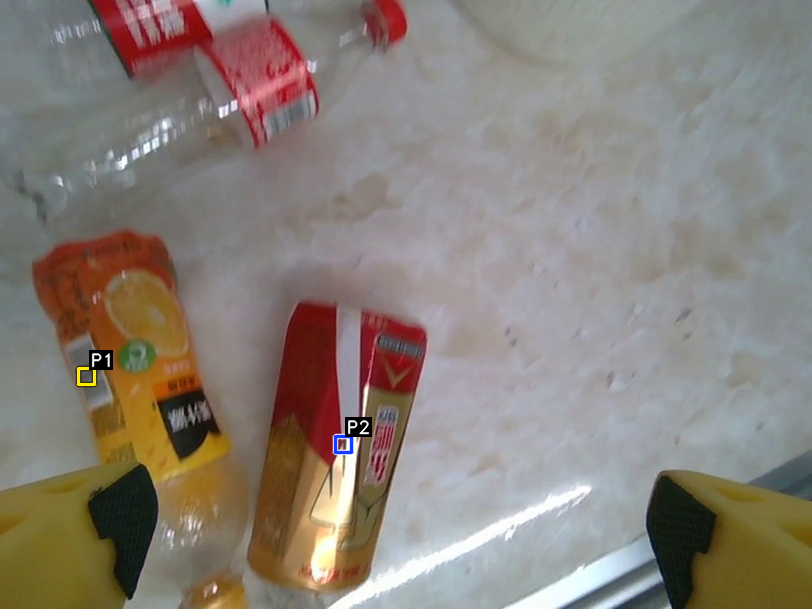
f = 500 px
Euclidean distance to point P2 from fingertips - 148 mm
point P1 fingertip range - 202 mm
